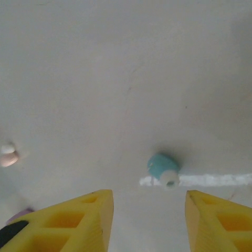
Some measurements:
With respect to the fingers, the white tape strip @ [215, 180] is located on the right.
Looking down the gripper's axis, the fingertips are behind the white tape strip @ [215, 180] by 0.032 metres.
